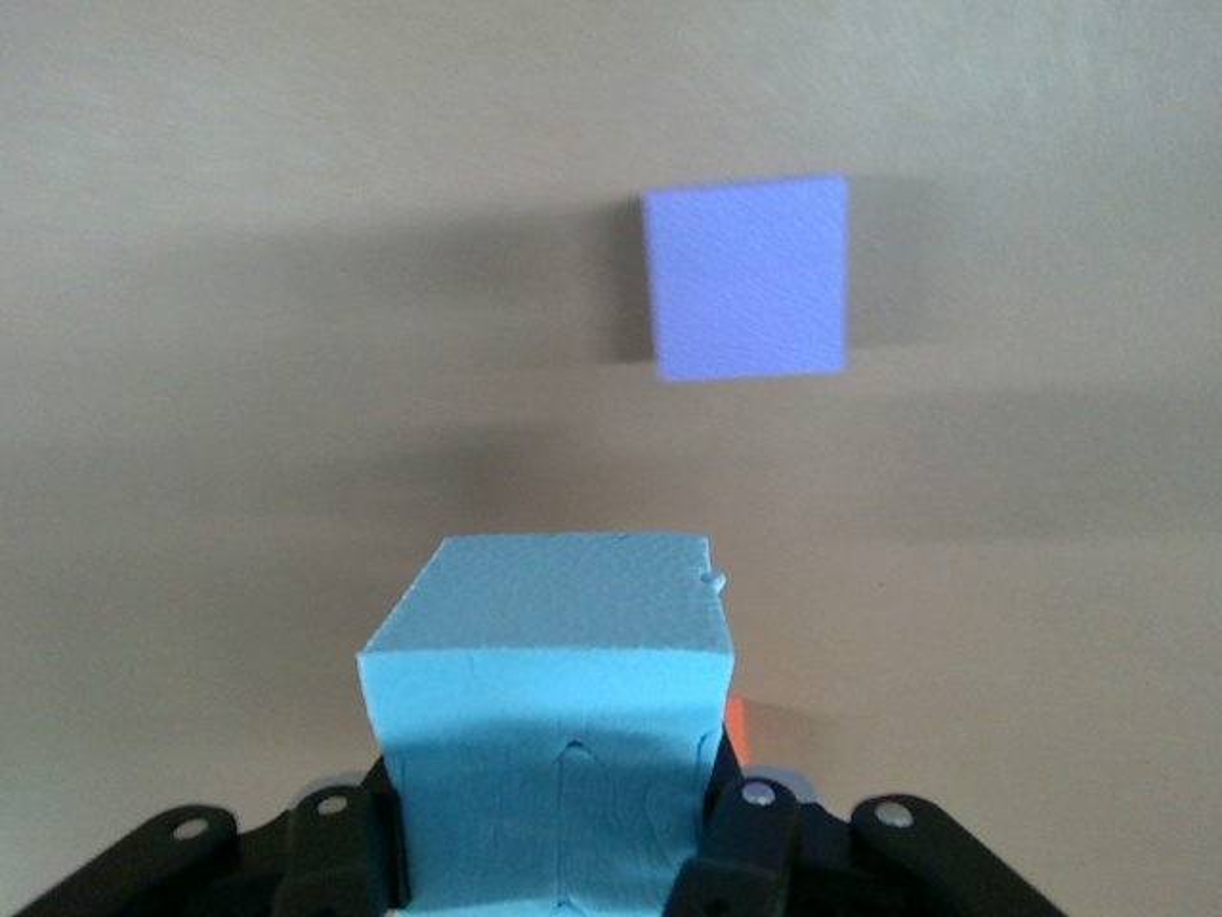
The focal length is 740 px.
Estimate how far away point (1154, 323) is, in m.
0.266
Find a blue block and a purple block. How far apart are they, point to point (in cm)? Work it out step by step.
Blue block: pixel (554, 736), depth ≈ 11.3 cm
Purple block: pixel (747, 279), depth ≈ 22.0 cm
Offset across the image ≈ 10.8 cm
Depth offset = 22.0 − 11.3 = 10.7 cm
Distance = √(offset across the image² + depth offset²) = √(10.8² + 10.7²) = 15.2 cm
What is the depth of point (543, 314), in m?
0.292
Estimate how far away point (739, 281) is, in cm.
22.0
